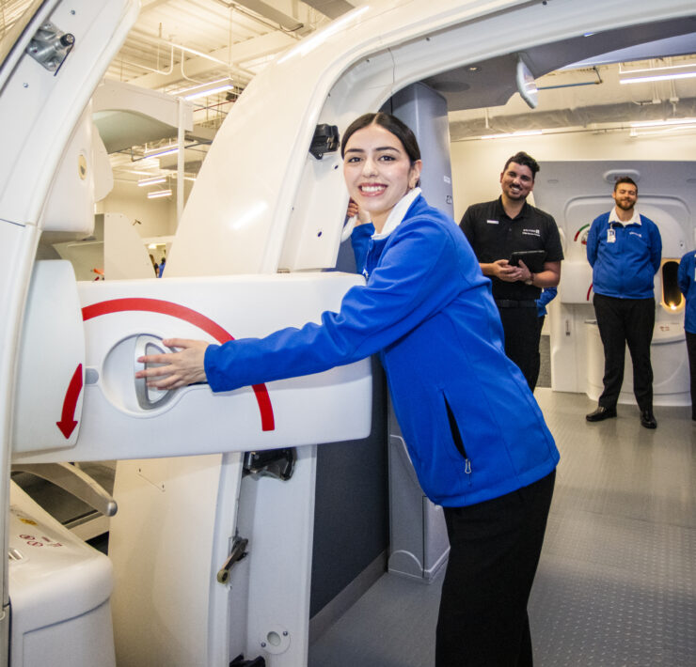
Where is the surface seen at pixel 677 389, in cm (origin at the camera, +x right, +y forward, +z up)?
(327, 558, -55)

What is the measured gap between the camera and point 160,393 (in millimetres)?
1141

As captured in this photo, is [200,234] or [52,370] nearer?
[52,370]

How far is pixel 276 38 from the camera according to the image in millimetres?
8805

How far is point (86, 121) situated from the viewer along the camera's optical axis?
1.04 meters

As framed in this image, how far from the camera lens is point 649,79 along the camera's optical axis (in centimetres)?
640

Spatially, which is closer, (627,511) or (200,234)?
(200,234)

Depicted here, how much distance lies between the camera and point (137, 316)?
1.08 metres

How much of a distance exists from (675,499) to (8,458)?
11.9ft

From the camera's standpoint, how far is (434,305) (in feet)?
4.00

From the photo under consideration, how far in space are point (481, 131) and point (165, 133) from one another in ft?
20.4

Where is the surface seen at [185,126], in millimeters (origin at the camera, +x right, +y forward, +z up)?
(-740, 2566, 945)

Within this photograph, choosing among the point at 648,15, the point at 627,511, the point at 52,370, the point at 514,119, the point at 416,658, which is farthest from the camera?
the point at 514,119

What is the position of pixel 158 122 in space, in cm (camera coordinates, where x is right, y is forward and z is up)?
(-87, 259, 97)

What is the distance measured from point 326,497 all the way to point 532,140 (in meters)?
10.8

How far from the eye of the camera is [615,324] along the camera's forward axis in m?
4.95

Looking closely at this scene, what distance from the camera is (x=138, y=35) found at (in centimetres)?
866

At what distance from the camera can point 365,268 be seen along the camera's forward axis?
149 centimetres

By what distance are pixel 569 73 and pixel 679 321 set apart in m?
4.42

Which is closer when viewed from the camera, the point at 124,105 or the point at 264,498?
the point at 264,498

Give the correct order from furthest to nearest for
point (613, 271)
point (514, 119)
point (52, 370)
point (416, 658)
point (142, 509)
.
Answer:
point (514, 119) > point (613, 271) > point (416, 658) > point (142, 509) > point (52, 370)

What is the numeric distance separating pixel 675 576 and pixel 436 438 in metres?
2.06

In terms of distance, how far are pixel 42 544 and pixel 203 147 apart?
30.4 ft
